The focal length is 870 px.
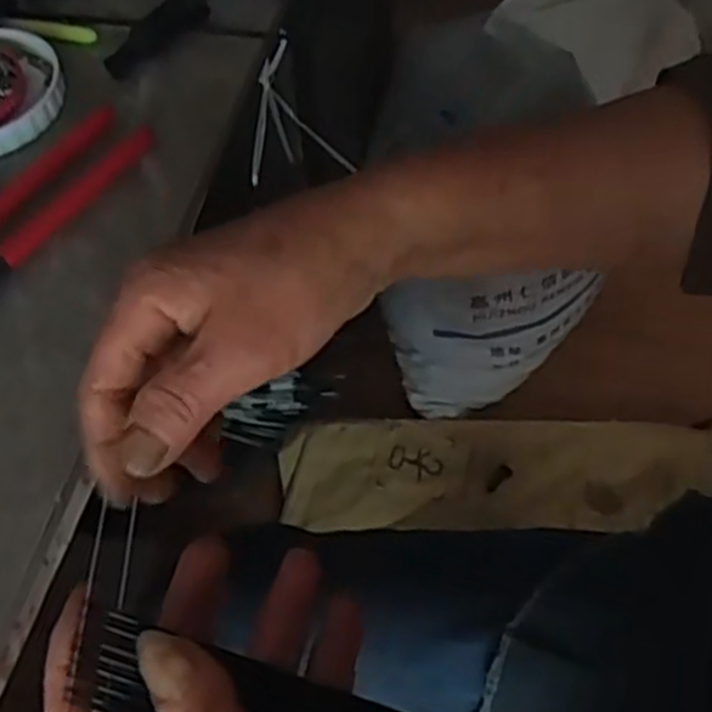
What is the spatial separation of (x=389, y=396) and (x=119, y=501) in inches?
37.12

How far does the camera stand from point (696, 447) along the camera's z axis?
3.801 feet

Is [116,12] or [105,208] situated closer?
[105,208]

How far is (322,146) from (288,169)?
1.72 inches

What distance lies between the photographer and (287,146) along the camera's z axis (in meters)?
0.860

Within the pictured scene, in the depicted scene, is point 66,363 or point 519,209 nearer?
point 519,209

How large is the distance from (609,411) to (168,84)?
0.890 meters

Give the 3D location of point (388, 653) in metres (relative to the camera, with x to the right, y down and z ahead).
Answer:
(0.017, 0.155, 0.462)

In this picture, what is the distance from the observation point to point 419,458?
1.193 meters

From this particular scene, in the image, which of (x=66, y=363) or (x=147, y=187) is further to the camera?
(x=147, y=187)

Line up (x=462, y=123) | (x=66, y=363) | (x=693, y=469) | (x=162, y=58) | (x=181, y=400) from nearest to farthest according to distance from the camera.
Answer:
(x=181, y=400) → (x=66, y=363) → (x=162, y=58) → (x=462, y=123) → (x=693, y=469)

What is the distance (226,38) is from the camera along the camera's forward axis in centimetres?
48.6

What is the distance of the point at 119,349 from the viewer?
0.297 metres

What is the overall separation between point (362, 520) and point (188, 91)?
0.793m

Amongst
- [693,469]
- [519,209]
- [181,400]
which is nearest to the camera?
[181,400]

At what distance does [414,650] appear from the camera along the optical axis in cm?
45.9

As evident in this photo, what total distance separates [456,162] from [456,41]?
713 millimetres

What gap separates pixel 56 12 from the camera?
517 mm

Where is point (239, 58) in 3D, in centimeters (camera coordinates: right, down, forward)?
(-6.5, -16.6, 47.9)

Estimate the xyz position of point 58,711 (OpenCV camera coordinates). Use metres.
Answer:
(-0.088, 0.105, 0.260)

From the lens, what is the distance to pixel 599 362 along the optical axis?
116.1cm

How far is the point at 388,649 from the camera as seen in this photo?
462mm

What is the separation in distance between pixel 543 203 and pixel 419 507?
893mm
